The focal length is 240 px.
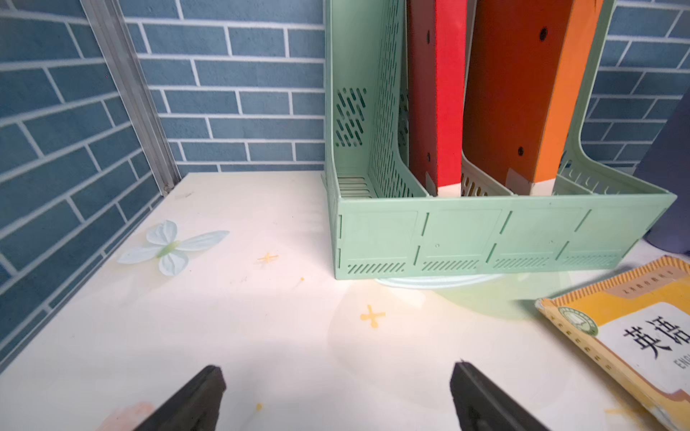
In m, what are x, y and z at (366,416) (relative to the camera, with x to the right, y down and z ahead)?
(0.017, 0.120, 0.157)

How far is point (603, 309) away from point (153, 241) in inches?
18.93

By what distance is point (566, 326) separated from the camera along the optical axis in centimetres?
20.0

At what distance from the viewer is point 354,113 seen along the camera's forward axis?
398mm

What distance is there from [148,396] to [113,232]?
0.299 m

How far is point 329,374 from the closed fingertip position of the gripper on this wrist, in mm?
98

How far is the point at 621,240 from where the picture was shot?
24.1 centimetres

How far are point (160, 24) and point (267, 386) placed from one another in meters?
0.482

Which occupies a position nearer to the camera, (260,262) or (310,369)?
(310,369)

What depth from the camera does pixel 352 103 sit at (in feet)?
1.280

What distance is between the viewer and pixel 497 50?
0.254m

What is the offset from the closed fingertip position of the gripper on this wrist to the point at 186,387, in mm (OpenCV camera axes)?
(-50, 0, -18)

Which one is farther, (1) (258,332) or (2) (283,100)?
(2) (283,100)

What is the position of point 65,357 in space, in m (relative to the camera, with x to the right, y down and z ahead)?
(-0.208, 0.096, 0.181)

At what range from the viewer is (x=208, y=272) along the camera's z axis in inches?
9.87

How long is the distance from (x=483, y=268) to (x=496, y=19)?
24.2 cm

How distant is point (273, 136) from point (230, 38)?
0.148m

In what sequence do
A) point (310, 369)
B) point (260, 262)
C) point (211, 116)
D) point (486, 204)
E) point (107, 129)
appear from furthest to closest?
point (211, 116)
point (107, 129)
point (260, 262)
point (486, 204)
point (310, 369)

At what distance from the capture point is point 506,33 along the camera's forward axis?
9.33 inches

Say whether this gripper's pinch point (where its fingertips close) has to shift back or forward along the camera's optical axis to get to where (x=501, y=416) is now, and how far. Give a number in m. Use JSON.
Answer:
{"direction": "back", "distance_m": 0.031}

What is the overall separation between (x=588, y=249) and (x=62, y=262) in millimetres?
584

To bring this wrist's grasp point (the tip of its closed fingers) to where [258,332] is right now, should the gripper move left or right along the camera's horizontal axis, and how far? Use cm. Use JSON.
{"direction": "left", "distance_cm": 6.8}

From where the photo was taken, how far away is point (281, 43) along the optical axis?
0.380 meters

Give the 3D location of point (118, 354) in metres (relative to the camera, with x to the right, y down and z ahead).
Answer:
(-0.170, 0.096, 0.184)

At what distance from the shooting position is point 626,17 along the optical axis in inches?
15.21

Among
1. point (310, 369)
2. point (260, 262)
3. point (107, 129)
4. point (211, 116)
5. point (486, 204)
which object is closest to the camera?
point (310, 369)
